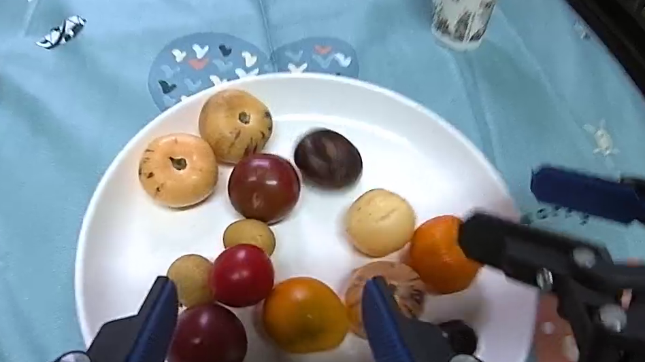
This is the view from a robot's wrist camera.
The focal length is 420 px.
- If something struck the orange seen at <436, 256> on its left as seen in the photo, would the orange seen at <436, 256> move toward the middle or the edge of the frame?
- The edge
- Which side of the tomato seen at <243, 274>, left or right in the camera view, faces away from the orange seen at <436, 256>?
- Left
